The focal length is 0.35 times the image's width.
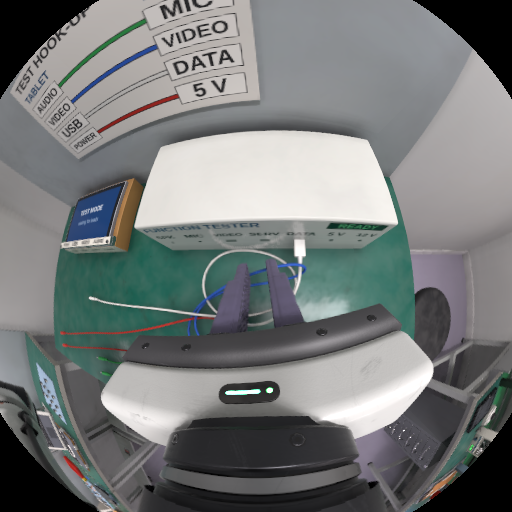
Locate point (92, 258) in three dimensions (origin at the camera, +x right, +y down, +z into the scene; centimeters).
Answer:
(-43.8, 0.7, 34.5)

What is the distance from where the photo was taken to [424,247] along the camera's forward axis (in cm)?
89.7

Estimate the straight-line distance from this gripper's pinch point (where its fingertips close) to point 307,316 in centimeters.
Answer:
13.7

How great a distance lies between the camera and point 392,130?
0.20m

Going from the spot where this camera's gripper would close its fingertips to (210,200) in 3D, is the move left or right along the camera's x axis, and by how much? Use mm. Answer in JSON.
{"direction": "left", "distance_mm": 57}

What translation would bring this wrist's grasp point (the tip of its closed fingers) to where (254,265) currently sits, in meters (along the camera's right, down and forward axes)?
(-0.005, -0.001, 0.099)

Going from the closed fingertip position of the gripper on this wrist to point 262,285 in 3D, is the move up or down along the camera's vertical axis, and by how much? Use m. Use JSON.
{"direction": "down", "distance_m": 0.032}

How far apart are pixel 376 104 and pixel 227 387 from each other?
0.36 metres

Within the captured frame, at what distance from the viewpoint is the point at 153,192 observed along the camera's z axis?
22.1 centimetres

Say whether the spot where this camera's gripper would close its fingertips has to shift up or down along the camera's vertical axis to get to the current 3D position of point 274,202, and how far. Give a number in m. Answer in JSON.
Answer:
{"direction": "up", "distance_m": 0.078}

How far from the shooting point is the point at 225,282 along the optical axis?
304 mm

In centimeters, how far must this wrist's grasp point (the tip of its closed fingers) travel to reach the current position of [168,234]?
14.1

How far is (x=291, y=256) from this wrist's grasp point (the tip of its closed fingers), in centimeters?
11.5

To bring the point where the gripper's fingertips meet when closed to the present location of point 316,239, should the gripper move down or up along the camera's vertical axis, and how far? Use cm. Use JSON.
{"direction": "up", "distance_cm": 4.1}

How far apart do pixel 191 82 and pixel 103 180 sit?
0.37m

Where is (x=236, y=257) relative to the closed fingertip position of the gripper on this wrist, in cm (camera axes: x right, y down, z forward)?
(-3.6, -1.5, 10.5)

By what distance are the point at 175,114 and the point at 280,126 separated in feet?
0.58

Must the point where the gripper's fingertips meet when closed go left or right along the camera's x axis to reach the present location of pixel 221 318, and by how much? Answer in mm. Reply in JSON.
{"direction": "left", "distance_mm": 24}

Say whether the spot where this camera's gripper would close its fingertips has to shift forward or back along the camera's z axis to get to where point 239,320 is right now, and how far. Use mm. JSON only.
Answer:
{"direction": "back", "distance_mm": 101}

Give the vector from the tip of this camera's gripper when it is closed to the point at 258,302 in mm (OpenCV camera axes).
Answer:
(2, 59, 84)
